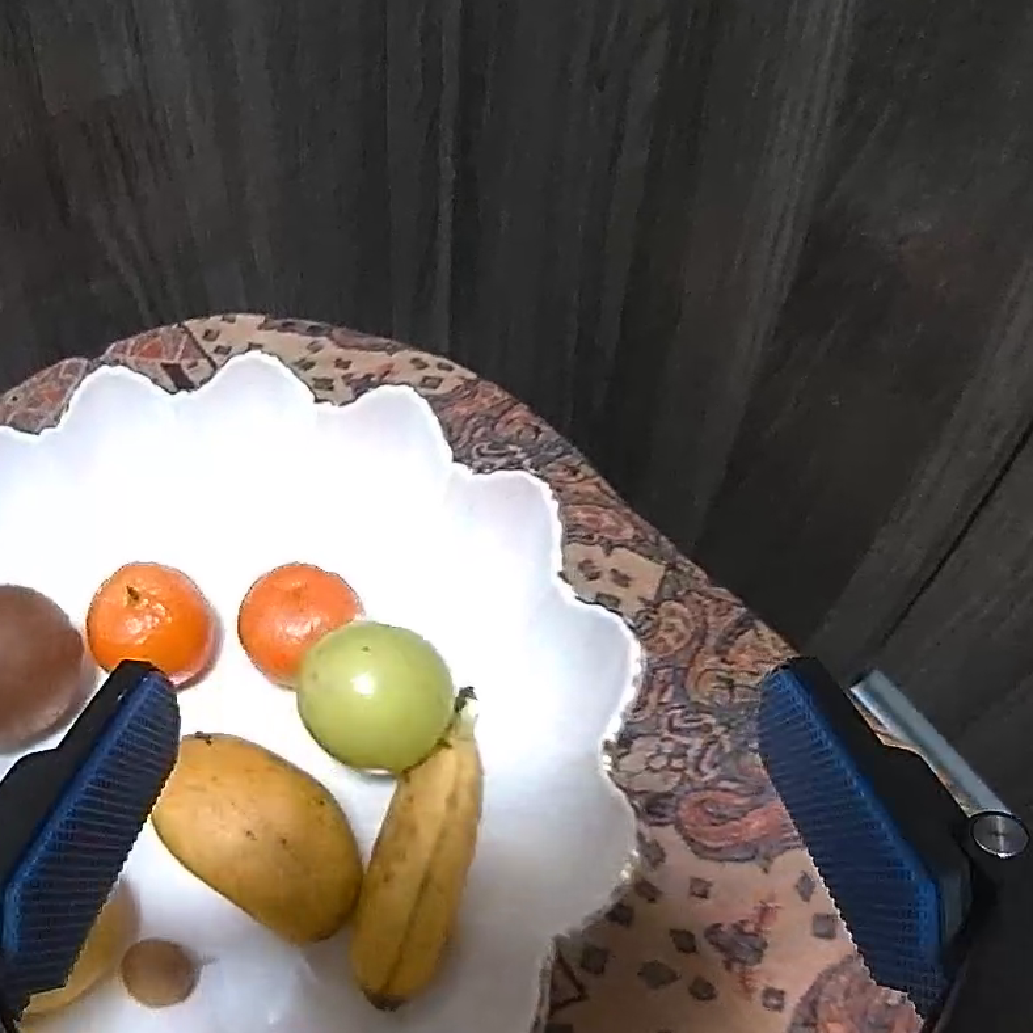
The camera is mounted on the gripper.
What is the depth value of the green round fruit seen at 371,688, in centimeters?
23.0 centimeters
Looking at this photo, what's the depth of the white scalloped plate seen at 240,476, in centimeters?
31.2 centimeters
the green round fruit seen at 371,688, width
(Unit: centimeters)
4.8 centimeters
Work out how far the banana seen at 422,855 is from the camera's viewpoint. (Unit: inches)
8.4 inches
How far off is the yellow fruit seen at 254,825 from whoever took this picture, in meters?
0.212 meters
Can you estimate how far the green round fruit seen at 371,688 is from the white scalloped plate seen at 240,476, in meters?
0.118 meters
